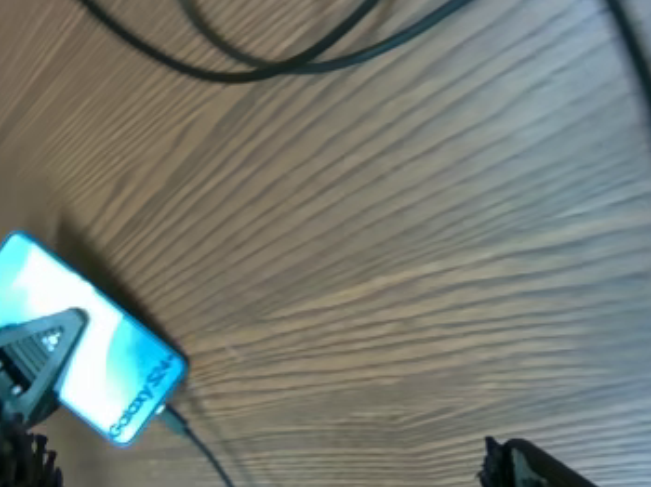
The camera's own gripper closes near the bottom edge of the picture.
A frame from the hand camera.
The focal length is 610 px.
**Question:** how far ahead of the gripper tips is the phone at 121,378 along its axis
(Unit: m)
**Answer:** Approx. 0.266 m.

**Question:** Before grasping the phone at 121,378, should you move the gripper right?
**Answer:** No.

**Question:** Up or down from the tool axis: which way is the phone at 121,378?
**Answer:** Down.

